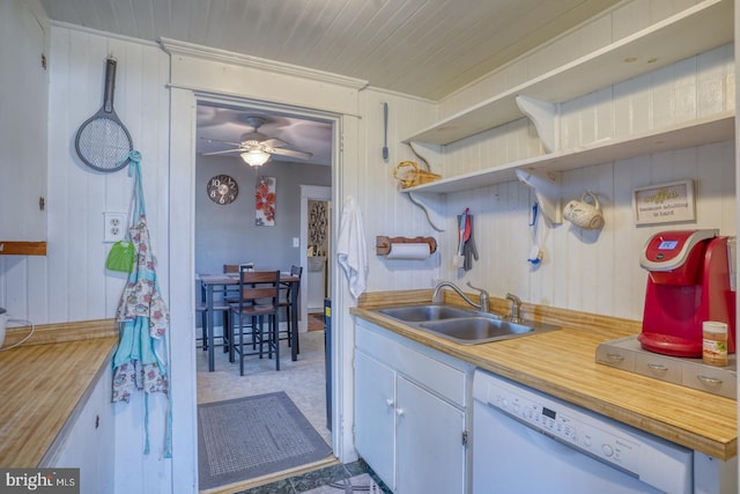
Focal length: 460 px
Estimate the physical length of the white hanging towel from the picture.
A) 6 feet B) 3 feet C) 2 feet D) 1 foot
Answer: C
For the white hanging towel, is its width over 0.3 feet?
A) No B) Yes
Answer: B
